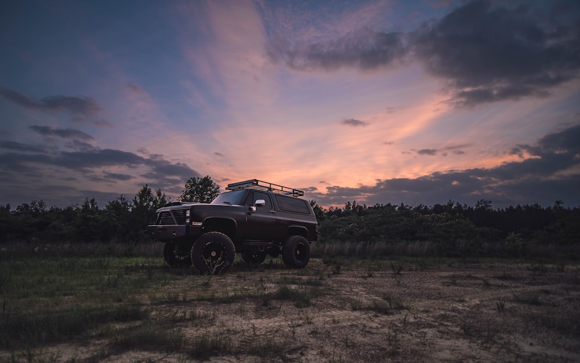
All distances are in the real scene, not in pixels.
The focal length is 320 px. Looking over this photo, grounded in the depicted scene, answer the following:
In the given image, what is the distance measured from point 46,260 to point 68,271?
4.60 m

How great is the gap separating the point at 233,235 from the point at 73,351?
6132 millimetres

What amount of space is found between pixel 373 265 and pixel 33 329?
1055 cm

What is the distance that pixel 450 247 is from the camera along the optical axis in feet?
60.6

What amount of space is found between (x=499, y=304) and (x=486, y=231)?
21.2 m

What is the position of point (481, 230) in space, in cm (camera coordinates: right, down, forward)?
(1352, 347, 2291)

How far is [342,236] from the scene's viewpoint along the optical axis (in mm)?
26406

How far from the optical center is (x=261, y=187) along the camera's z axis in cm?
1066

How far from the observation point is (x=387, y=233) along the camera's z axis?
24234mm

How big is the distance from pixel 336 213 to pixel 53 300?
116ft

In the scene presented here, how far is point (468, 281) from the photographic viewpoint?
25.9ft

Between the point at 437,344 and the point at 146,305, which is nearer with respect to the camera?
the point at 437,344

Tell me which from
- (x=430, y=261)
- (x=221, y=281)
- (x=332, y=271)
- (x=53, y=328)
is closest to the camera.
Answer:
(x=53, y=328)

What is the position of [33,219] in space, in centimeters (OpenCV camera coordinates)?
(-2095, 310, 2644)

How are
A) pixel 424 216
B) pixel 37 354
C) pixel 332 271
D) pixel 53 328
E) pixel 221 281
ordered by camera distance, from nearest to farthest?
pixel 37 354, pixel 53 328, pixel 221 281, pixel 332 271, pixel 424 216

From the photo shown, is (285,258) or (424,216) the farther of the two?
(424,216)

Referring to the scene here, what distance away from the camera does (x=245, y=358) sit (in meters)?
2.98

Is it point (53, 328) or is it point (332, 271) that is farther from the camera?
point (332, 271)

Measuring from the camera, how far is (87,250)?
14352 millimetres

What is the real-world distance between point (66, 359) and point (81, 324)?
872 mm

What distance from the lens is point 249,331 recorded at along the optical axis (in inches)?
147

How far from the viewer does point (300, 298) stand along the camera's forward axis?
17.4 feet

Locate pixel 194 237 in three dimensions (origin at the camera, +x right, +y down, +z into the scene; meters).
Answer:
(-2.54, 1.48, 8.58)
